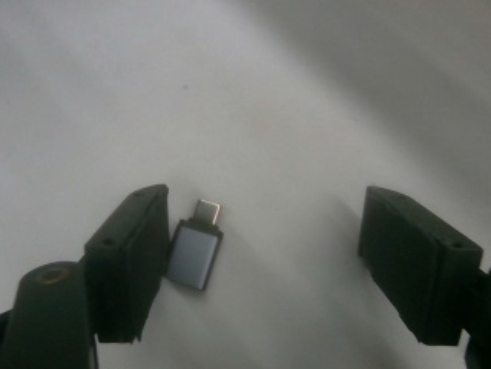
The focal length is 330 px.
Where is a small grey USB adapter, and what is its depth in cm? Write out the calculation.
Location: (197, 236)
Opposite edges: (182, 283), (208, 202)
Span in the image = √((208 - 182)² + (283 - 202)²) = 85 px
Actual span ≈ 2.7 cm
Distance = focal length · actual span / span in the image = 330 · 2.7 / 85 = 10.5 cm
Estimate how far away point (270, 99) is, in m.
0.124
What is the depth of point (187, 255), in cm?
10.1
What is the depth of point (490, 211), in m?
0.112
